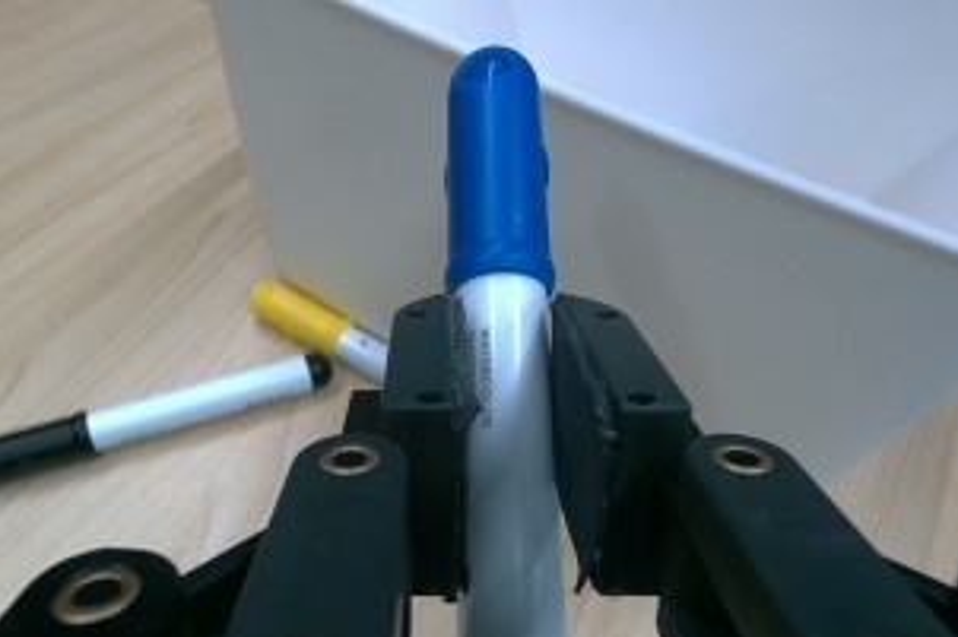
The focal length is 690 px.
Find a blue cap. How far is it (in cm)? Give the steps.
Pixel: (499, 156)
Edge pixels: (448, 169), (547, 169)
Apparent size = 547 − 448 = 99 px
True size ≈ 1.7 cm
Depth = focal length × true size / apparent size = 690 × 1.7 / 99 = 11.8 cm
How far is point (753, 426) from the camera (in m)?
0.199
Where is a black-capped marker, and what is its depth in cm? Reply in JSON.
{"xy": [58, 442], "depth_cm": 24.1}
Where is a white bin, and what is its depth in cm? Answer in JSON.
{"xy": [791, 141], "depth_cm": 29.9}
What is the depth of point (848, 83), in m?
0.273
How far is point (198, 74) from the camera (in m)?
0.393
